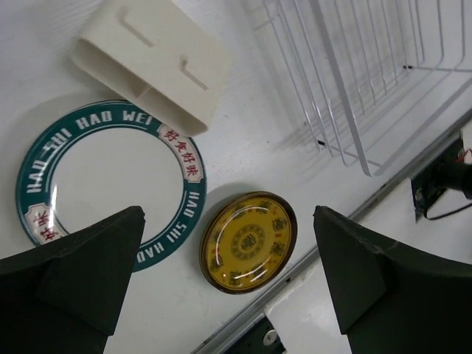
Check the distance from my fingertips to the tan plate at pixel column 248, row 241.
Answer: Approximately 267 mm.
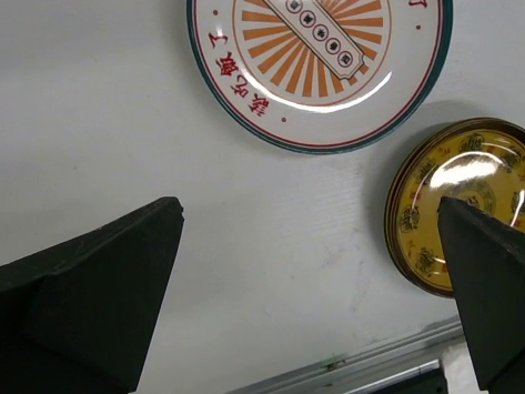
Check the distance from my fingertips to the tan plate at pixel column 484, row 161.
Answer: Approximately 244 mm.
